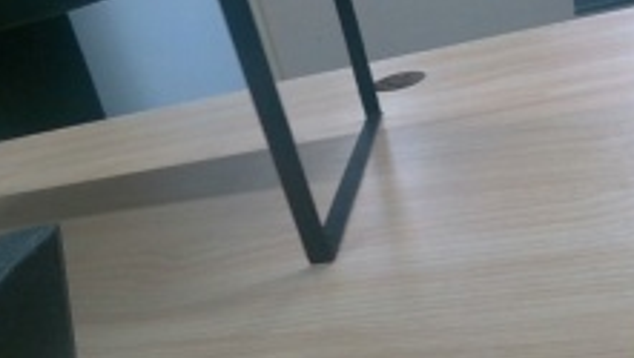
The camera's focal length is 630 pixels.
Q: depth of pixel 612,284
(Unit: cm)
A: I'd say 19.9 cm.
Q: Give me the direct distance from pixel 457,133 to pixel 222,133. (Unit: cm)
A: approx 21.3 cm
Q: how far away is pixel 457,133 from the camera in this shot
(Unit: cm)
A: Pixel 457,133 sits about 35.7 cm away.
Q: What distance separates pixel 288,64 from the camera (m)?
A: Its depth is about 1.780 m.
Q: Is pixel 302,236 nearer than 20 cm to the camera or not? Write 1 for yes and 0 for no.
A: 0
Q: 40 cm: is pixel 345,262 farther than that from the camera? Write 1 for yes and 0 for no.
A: 0
